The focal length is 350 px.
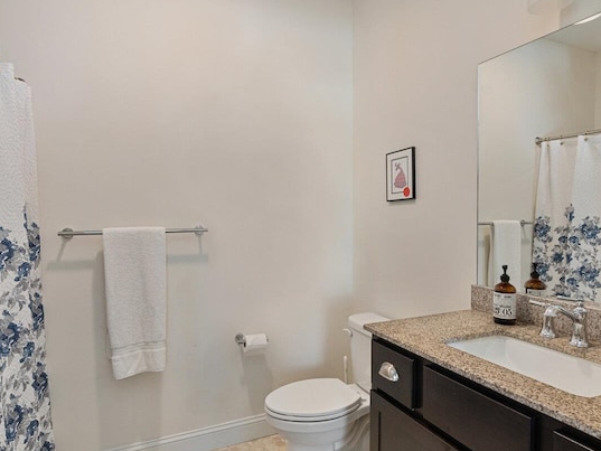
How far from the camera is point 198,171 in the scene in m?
1.91

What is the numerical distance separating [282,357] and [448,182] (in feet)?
4.49

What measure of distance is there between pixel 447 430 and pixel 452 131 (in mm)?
1190

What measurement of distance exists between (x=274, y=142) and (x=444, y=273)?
1.17 metres

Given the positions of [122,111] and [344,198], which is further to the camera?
[344,198]

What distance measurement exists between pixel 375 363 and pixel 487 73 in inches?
48.0

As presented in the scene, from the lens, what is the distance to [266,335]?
2.09 metres

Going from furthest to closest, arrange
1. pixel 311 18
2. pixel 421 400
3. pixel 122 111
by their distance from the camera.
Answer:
1. pixel 311 18
2. pixel 122 111
3. pixel 421 400

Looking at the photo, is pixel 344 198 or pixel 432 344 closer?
pixel 432 344

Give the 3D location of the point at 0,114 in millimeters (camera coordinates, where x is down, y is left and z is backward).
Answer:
(-387, 1047, -1226)

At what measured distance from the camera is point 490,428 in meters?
0.83

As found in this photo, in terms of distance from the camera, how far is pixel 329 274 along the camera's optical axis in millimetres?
2256

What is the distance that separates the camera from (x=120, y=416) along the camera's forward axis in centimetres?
178

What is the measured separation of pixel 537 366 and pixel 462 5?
1.44 meters

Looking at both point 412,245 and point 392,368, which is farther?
point 412,245

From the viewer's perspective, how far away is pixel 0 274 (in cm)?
117

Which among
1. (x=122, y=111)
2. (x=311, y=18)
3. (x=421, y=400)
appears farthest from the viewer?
(x=311, y=18)

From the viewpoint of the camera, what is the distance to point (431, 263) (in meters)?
1.69

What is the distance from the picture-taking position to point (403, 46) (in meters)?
1.85

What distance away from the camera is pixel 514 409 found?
779 mm

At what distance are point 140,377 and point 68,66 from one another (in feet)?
5.15

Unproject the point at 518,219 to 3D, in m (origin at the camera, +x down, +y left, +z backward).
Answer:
(-0.02, -0.83, -1.34)

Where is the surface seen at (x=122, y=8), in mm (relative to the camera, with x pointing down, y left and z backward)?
(-1077, 883, -1749)
